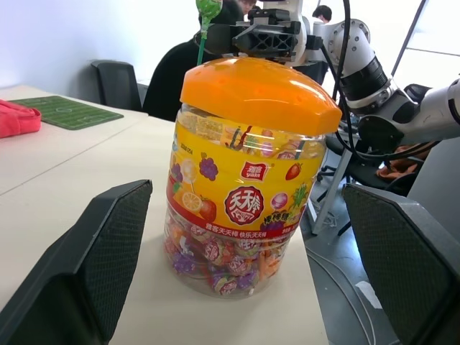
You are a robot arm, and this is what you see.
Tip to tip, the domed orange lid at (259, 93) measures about 11.3 centimetres.
